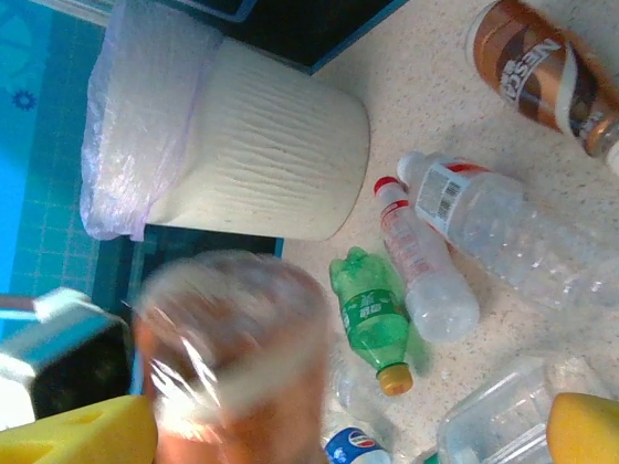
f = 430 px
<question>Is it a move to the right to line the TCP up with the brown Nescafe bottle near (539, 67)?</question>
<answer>Yes.</answer>
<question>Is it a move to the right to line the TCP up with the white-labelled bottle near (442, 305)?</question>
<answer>Yes.</answer>
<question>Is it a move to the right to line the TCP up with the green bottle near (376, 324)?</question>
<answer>Yes.</answer>
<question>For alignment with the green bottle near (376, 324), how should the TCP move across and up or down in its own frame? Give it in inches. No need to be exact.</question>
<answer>The in-plane displacement from the gripper axis to the green bottle near (376, 324) amounts to 1 in to the right and 6 in down.</answer>
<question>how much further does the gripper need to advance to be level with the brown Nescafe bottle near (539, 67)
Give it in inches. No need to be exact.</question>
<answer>The brown Nescafe bottle near (539, 67): 9 in.</answer>
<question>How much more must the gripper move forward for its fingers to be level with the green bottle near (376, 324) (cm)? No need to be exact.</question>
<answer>Close to 27 cm.</answer>
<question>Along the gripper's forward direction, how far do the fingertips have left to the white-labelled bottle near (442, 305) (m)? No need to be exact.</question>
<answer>I'd say 0.21 m.</answer>
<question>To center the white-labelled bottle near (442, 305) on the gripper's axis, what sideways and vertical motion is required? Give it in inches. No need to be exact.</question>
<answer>Move the gripper 3 in to the right and 4 in down.</answer>
